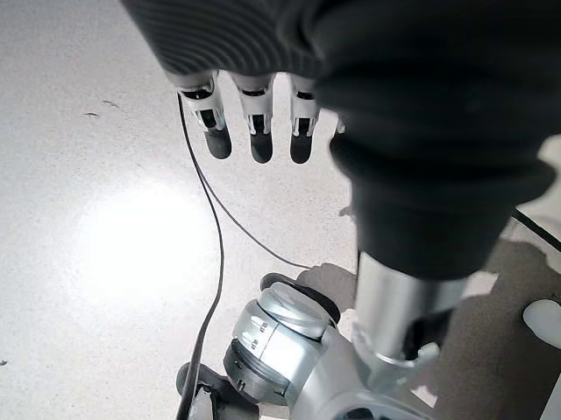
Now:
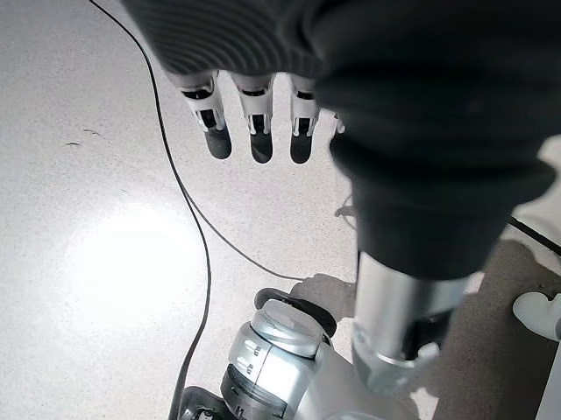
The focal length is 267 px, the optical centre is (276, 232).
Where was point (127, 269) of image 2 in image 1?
[137, 243]
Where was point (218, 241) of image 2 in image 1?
[229, 222]
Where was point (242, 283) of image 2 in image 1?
[249, 266]
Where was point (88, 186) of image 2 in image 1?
[105, 158]
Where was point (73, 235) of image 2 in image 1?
[87, 205]
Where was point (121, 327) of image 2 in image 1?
[128, 299]
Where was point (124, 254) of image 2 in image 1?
[136, 227]
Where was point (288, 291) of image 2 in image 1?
[295, 278]
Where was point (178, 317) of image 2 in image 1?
[184, 293]
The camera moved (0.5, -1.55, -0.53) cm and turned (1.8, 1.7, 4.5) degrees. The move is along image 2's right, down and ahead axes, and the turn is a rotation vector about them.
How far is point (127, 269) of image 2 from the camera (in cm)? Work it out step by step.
Same point in image 1: (137, 243)
Lens distortion: small
With the camera's turn undone = (137, 243) rotated by (-1.8, -1.7, -4.5) degrees = (128, 263)
Parallax in y = 263 - 269 = -6 px, too small to triangulate
Estimated depth ~ 62.9 cm
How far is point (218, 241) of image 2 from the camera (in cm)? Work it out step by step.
Same point in image 1: (229, 222)
Lens distortion: small
With the camera's turn undone = (229, 222) rotated by (-1.8, -1.7, -4.5) degrees = (221, 234)
Parallax in y = 234 - 241 = -7 px, too small to triangulate
Estimated depth ~ 64.8 cm
